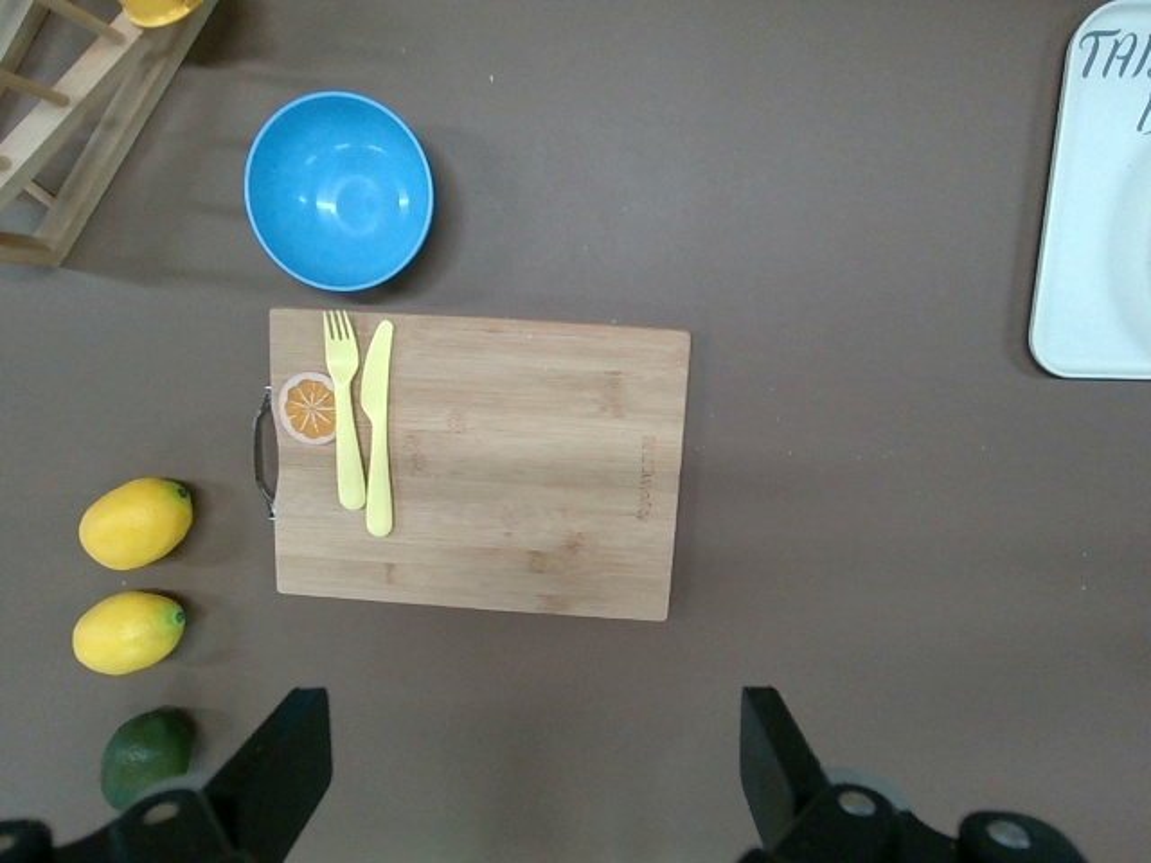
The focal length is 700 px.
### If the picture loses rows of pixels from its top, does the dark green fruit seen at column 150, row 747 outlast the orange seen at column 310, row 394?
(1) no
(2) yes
(2)

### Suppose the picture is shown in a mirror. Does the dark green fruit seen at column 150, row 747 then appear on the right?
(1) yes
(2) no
(1)

